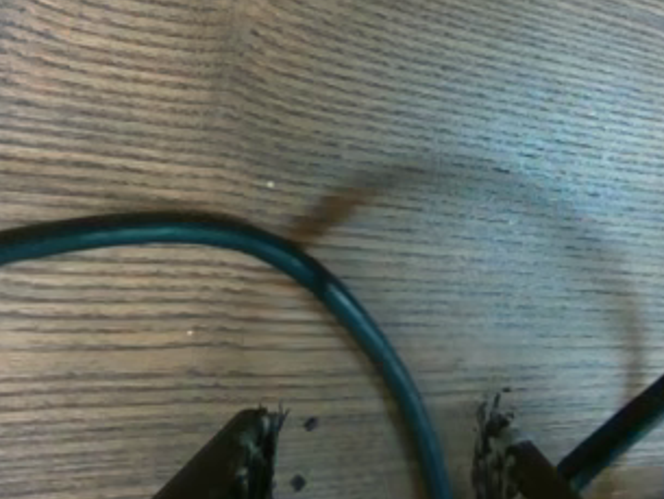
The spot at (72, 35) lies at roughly 12 centimeters from the camera.
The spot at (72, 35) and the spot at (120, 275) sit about 4 centimeters from each other.
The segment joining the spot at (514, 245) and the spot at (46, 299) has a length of 10 centimeters.
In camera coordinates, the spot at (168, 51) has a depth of 12 centimeters.
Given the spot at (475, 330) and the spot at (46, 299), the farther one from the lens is the spot at (475, 330).
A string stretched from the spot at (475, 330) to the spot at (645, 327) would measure 6 centimeters.
